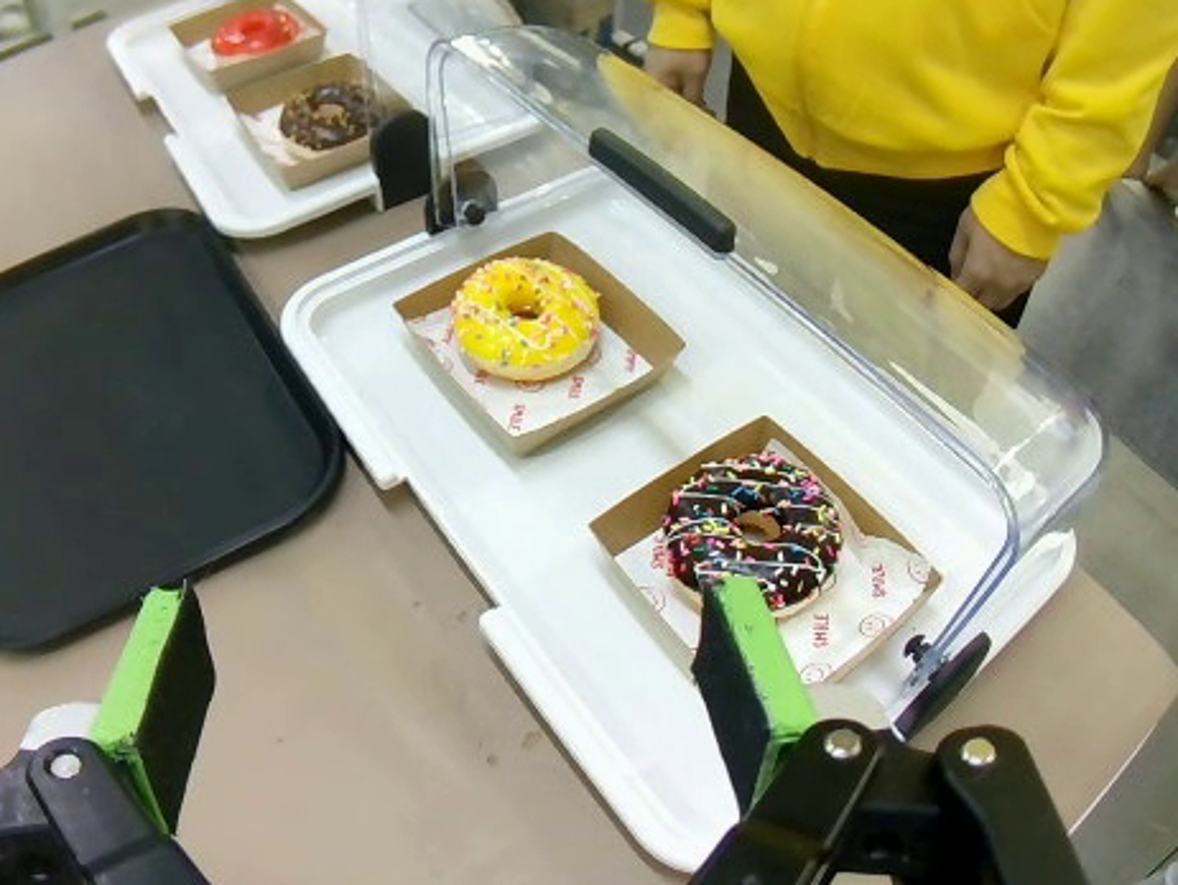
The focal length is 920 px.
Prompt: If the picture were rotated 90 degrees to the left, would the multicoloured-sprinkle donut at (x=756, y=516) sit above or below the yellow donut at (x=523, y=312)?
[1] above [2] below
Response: 1

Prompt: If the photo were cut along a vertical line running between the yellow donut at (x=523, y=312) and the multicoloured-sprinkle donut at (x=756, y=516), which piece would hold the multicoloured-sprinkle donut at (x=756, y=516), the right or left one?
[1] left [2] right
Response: 2

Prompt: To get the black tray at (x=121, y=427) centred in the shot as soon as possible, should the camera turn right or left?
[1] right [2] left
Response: 2

